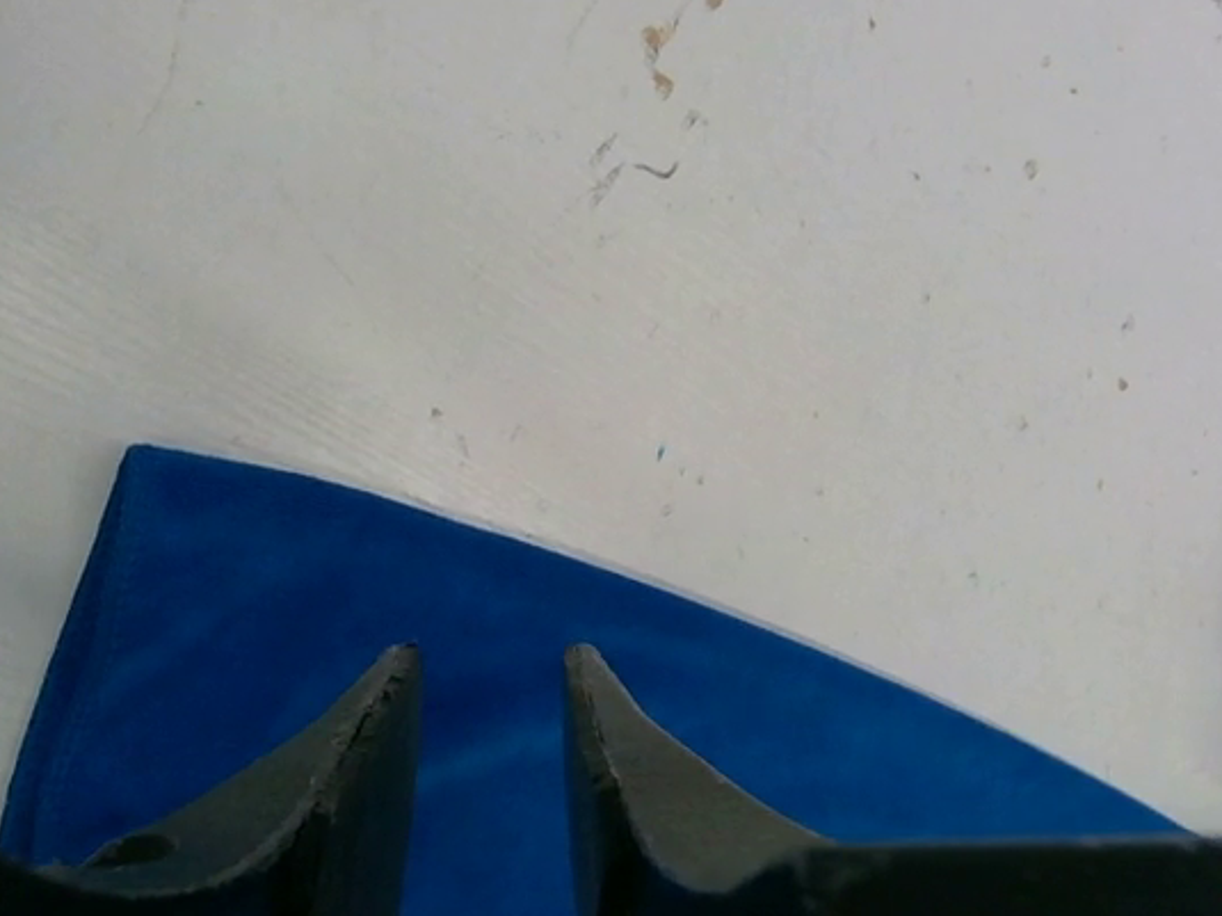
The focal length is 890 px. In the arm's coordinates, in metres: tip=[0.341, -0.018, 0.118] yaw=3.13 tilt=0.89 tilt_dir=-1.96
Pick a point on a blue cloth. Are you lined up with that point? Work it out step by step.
Blue cloth: at (245, 590)
Where the gripper would land, going straight down: (343, 582)
Error right in the image ≈ -0.026 m
Error up in the image ≈ 0.000 m
Image right, in the arm's axes = (cos(yaw), sin(yaw)) = (cos(3.13), sin(3.13)) = (-1.000, 0.012)
Image up, in the arm's axes = (-sin(yaw), cos(yaw)) = (-0.012, -1.000)
Move = error right × image right + error up × image up = -0.026 × (-1.000, 0.012) + 0.000 × (-0.012, -1.000) = (0.026, 0.000) m
Goal = tip + move = (0.341, -0.018) + (0.026, 0.000) = (0.367, -0.018) m
Distance to move = √(0.026² + 0.000²) = 0.026 m
Lined up (within 0.02 m)? 0.026 ≥ 0.02, so no
